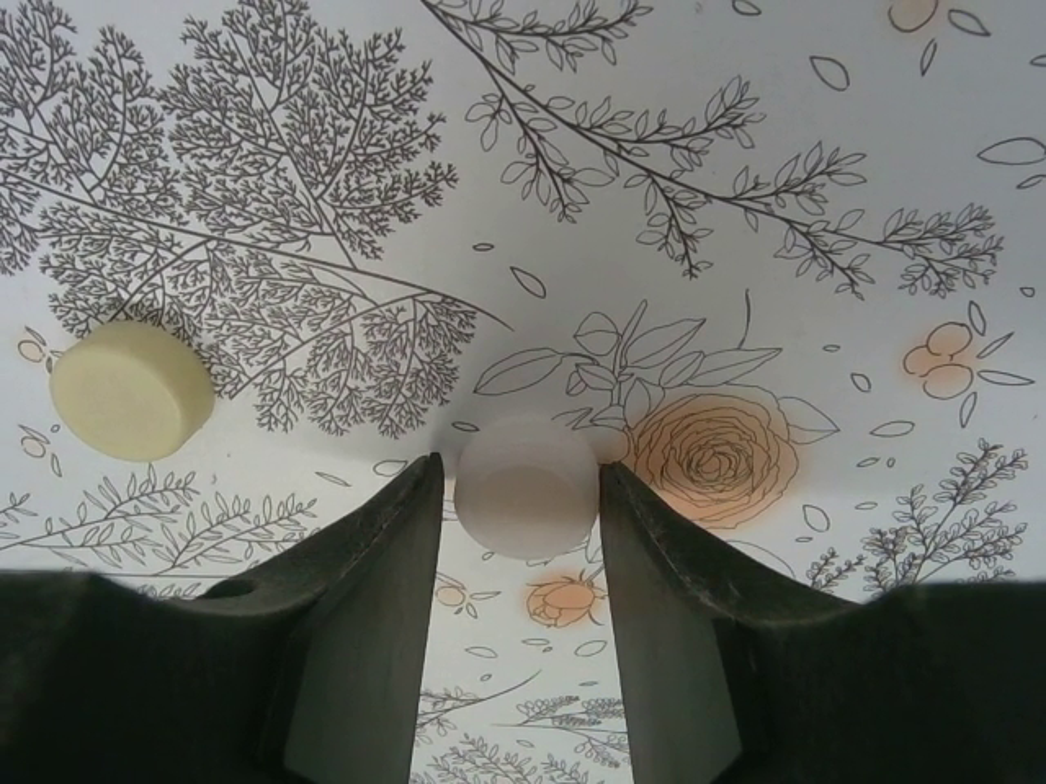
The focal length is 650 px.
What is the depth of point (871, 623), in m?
0.037
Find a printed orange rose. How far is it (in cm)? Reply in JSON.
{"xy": [713, 453], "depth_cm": 14.4}
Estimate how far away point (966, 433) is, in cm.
13.8
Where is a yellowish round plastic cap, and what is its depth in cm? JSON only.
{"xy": [133, 391], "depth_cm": 13.5}
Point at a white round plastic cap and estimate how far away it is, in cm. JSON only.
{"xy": [528, 474], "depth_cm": 13.7}
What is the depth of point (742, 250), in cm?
12.2
